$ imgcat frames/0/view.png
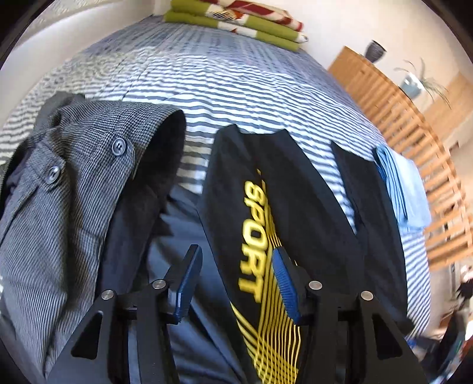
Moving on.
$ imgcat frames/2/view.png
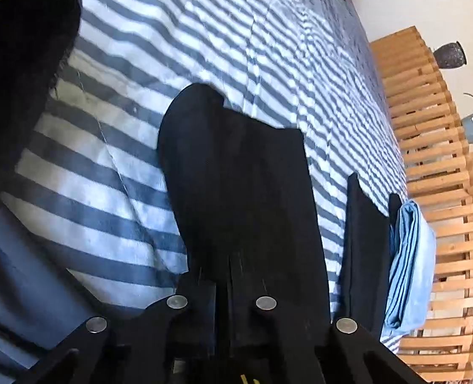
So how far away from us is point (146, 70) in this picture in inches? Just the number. 5.0
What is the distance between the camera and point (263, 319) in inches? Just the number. 2.8
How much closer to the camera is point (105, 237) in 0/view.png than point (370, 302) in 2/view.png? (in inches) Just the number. 7.4
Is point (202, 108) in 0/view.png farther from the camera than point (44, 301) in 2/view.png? Yes.
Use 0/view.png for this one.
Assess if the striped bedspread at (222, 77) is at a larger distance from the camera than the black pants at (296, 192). Yes.
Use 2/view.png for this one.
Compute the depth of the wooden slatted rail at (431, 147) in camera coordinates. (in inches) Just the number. 27.0
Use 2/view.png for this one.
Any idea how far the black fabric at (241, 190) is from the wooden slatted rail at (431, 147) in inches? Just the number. 33.4
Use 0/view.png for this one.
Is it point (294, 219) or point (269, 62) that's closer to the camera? point (294, 219)
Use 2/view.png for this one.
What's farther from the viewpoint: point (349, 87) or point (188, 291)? point (349, 87)
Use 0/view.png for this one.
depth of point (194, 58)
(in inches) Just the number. 14.4
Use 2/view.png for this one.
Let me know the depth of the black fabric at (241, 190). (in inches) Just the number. 6.2
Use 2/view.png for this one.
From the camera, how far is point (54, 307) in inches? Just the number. 3.0
